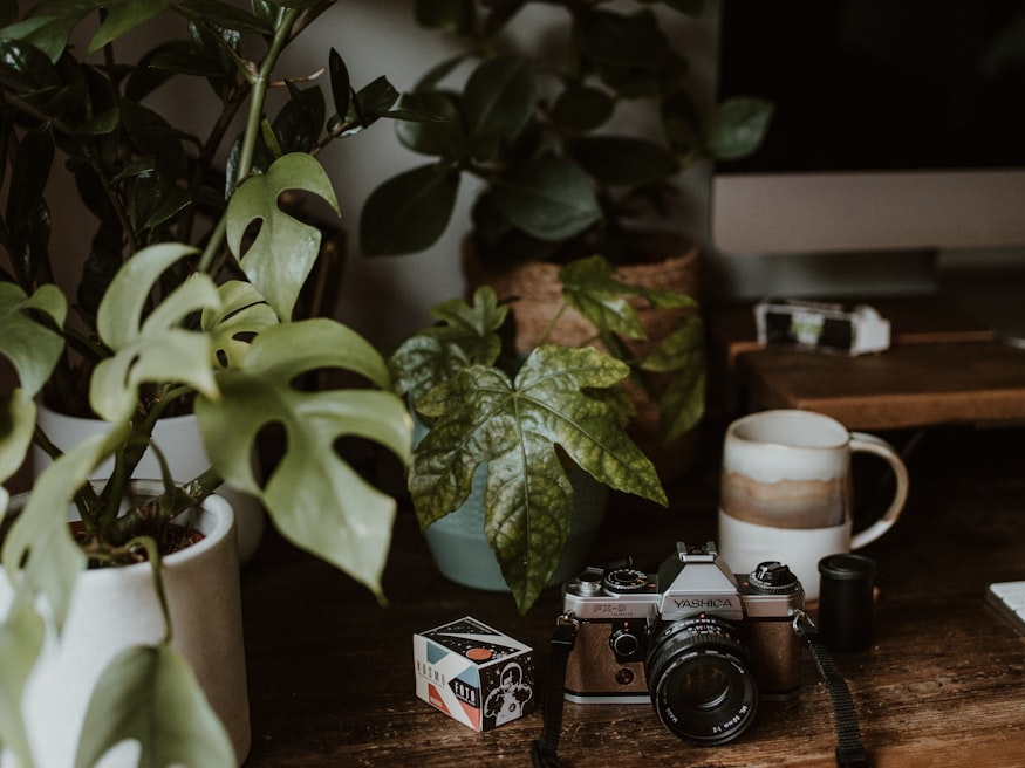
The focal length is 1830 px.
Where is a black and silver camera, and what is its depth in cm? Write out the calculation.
Pixel: (685, 639)
Edges: (578, 635), (800, 646)
Size in pixels = sqrt((800 - 578)**2 + (646 - 635)**2) = 222 px
Actual size ~ 12.7 cm
Distance from the camera = focal length * actual size / size in pixels = 1830 * 12.7 / 222 = 104.7 cm
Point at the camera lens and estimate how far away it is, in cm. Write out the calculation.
Pixel: (702, 680)
Edges: (684, 619), (721, 744)
Size in pixels = sqrt((721 - 684)**2 + (744 - 619)**2) = 130 px
Actual size ~ 7.1 cm
Distance from the camera = focal length * actual size / size in pixels = 1830 * 7.1 / 130 = 99.9 cm
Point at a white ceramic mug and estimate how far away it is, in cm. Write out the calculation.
Pixel: (797, 492)
Edges: (719, 532), (886, 443)
Size in pixels = sqrt((886 - 719)**2 + (532 - 443)**2) = 189 px
Actual size ~ 11.9 cm
Distance from the camera = focal length * actual size / size in pixels = 1830 * 11.9 / 189 = 115.2 cm
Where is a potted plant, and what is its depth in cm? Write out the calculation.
Pixel: (524, 431)
Edges: (482, 585), (573, 262)
Size in pixels = sqrt((573 - 482)**2 + (585 - 262)**2) = 336 px
Actual size ~ 19.5 cm
Distance from the camera = focal length * actual size / size in pixels = 1830 * 19.5 / 336 = 106.2 cm
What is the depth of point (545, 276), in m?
1.27
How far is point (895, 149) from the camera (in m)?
1.35
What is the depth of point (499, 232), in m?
1.28
